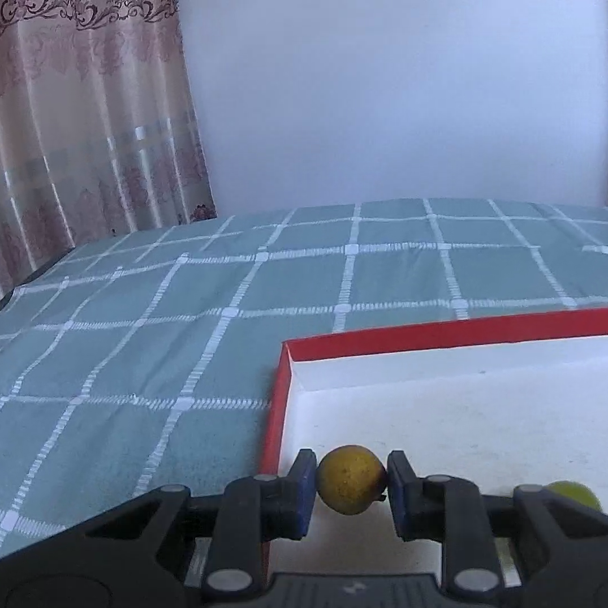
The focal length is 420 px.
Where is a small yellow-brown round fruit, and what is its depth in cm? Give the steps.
Pixel: (351, 473)
Edge pixels: (325, 503), (374, 454)
Apparent size = sqrt((374 - 325)**2 + (503 - 454)**2) = 69 px
True size ~ 2.4 cm
Distance = focal length * true size / apparent size = 420 * 2.4 / 69 = 14.6 cm
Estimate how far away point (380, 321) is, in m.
0.297
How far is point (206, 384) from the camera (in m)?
0.253
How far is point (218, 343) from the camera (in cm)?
28.9
